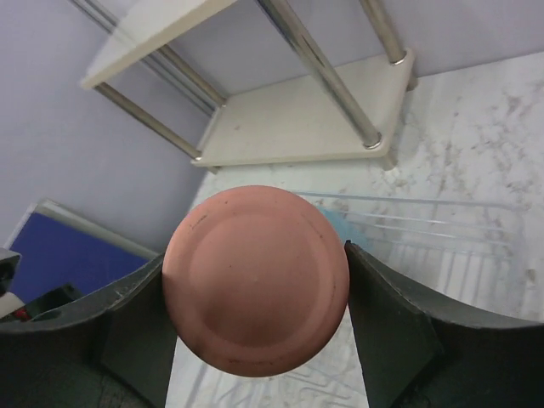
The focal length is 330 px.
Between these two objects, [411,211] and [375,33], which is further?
[375,33]

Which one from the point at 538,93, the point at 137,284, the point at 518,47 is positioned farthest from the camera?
the point at 518,47

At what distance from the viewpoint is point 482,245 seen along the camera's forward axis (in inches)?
15.36

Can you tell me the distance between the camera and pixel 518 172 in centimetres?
40.0

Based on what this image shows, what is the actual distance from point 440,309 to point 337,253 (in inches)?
1.59

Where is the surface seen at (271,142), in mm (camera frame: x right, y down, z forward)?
(2, -120, 641)

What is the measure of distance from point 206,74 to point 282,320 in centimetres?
79.1

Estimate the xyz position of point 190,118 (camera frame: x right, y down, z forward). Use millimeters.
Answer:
(-215, -232, 894)

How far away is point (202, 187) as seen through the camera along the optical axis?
85.3 cm

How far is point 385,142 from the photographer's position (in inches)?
18.43

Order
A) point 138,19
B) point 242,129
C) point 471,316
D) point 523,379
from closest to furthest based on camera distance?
point 523,379 → point 471,316 → point 138,19 → point 242,129

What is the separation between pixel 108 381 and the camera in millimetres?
74

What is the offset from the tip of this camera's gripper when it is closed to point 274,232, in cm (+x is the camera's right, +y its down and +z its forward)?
(0.3, -1.2, -3.9)

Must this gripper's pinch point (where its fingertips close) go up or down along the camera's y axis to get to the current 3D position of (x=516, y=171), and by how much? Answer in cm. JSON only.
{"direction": "up", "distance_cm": 6.2}

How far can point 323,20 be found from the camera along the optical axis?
21.34 inches

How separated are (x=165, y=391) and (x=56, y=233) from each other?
0.574 meters

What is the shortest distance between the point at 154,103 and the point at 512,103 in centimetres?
73.0

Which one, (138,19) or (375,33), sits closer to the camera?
(375,33)

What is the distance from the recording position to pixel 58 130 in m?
0.680

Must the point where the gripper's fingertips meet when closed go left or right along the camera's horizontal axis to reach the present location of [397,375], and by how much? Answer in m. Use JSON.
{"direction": "right", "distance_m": 0.035}

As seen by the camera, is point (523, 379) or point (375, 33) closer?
point (523, 379)

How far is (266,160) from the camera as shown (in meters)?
0.635

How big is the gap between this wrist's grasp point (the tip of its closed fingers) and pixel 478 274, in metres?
0.339

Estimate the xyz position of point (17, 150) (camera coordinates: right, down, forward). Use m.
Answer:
(-0.490, -0.104, 0.636)

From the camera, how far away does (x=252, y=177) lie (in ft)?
2.423

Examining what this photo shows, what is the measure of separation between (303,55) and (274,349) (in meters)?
0.336

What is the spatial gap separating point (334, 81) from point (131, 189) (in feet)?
1.913
